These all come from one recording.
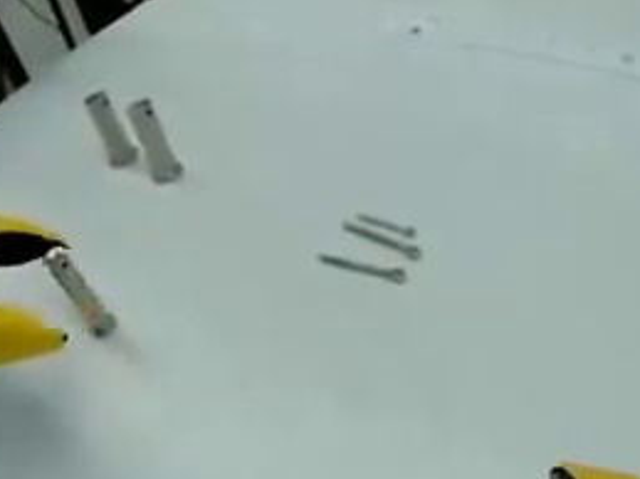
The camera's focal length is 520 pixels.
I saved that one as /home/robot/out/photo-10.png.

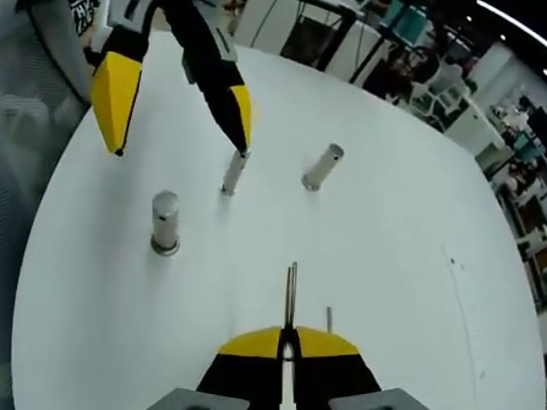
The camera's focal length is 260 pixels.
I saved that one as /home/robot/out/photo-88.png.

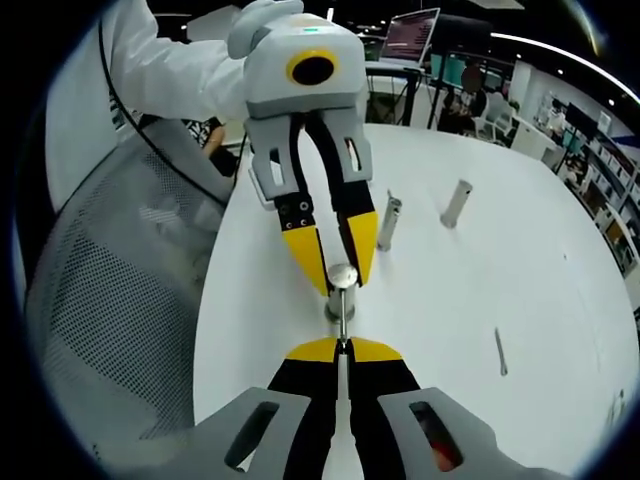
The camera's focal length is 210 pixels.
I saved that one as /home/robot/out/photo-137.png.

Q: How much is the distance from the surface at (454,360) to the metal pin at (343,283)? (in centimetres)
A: 13.3 cm
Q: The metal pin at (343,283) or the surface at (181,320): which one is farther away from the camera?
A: The surface at (181,320)
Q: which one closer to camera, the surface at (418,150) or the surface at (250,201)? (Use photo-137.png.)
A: The surface at (250,201)
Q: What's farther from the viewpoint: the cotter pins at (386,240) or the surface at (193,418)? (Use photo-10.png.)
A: The cotter pins at (386,240)
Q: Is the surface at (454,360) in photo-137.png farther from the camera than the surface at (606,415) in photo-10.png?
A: No
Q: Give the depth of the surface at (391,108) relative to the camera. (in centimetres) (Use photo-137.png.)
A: 172.5 cm
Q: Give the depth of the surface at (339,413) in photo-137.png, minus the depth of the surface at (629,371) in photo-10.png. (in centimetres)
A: -9.8 cm
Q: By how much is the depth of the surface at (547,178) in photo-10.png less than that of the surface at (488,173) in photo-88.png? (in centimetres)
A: 243.2 cm
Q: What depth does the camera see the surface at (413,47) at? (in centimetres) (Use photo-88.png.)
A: 136.3 cm
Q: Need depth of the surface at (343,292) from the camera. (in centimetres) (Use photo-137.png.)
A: 13.1 cm
